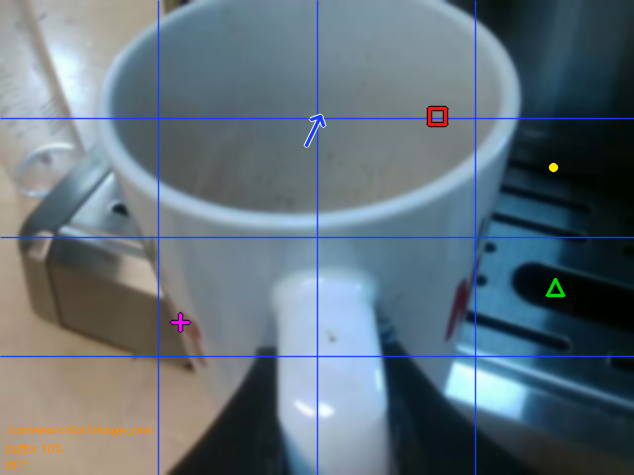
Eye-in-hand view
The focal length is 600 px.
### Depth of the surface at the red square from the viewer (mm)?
Somewhere near 147 mm.

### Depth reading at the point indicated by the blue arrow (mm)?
Maybe 164 mm.

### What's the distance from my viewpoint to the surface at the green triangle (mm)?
That's 222 mm.

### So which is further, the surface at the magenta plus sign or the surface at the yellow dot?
The surface at the yellow dot, I'd say.

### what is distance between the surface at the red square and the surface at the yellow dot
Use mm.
approx 125 mm

